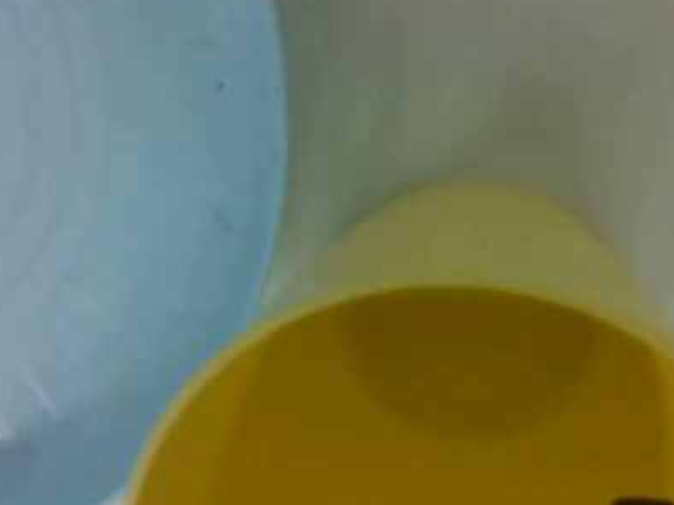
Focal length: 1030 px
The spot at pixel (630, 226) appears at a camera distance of 0.185 meters.
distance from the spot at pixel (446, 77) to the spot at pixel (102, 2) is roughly 0.062 meters
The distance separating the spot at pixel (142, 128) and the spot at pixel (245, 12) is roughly 0.030 meters.
